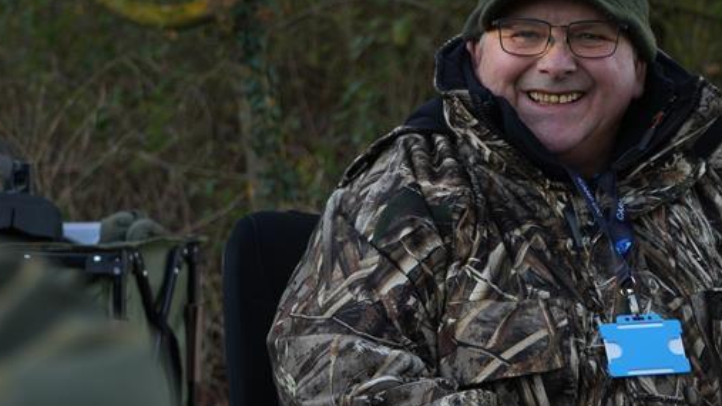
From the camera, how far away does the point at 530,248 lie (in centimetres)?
292

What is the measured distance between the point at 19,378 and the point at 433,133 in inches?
95.5

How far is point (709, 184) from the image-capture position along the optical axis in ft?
10.5

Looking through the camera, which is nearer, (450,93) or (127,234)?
(450,93)

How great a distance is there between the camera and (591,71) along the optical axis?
124 inches

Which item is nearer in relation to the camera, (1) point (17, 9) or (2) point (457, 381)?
(2) point (457, 381)

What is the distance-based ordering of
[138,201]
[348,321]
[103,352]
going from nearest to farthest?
[103,352] → [348,321] → [138,201]

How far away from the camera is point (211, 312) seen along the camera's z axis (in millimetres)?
7060

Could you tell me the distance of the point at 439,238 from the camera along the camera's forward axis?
2846 millimetres

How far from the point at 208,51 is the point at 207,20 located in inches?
41.3

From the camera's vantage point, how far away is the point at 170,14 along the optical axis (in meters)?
7.09

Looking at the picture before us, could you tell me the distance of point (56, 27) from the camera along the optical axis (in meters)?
8.13

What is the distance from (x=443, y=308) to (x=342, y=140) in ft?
15.9

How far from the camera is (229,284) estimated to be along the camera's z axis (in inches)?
116

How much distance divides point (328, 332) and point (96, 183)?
479 centimetres

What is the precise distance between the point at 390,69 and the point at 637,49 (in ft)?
13.6

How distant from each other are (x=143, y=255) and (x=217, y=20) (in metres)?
2.94

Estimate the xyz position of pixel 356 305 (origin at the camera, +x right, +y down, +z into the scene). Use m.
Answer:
(-0.01, 0.17, 2.77)

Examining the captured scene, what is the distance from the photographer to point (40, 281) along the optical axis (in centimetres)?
74

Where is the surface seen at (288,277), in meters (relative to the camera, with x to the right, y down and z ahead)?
(-0.13, 0.14, 3.01)

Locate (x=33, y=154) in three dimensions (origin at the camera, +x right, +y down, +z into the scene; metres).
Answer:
(-1.47, -0.22, 7.32)

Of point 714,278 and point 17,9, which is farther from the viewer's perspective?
point 17,9

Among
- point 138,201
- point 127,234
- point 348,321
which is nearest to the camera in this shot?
point 348,321
